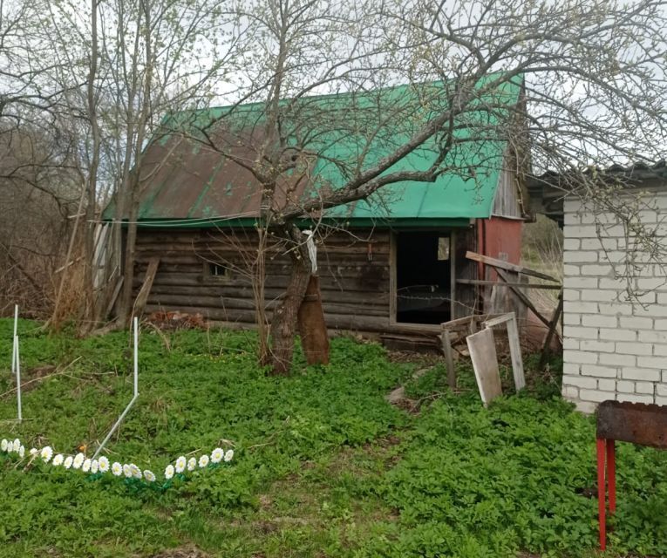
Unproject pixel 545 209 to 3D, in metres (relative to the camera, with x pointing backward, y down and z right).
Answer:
(-6.80, -0.83, 2.54)

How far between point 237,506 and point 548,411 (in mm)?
3360

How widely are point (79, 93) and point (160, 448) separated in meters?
9.41

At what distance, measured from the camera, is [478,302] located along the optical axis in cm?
951

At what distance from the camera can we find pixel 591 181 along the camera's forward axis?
5.29 m

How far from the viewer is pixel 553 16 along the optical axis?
18.6 feet

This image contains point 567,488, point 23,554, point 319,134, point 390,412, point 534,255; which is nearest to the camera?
point 23,554

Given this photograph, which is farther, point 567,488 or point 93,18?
point 93,18

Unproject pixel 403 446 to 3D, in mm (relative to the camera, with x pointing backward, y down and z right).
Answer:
(-5500, 1626, 676)

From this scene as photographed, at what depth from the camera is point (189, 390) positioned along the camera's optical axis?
22.6ft

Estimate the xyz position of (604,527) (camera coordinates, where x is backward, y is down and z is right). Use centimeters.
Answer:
(-383, 168, 183)

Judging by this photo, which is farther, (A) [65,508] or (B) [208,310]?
(B) [208,310]

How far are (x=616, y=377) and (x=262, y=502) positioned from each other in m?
3.95

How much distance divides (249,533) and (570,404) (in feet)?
12.5

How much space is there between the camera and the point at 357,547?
3.82m

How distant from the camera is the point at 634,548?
3818 mm

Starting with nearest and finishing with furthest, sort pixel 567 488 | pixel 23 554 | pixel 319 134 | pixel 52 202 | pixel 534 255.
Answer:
pixel 23 554, pixel 567 488, pixel 319 134, pixel 52 202, pixel 534 255

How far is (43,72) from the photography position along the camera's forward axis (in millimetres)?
11508

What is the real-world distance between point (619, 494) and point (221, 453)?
3225 millimetres

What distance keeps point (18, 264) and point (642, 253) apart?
13.5 metres

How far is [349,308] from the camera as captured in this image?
10.5 metres

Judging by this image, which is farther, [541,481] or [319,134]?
[319,134]

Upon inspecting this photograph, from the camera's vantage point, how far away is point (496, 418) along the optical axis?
19.2 feet
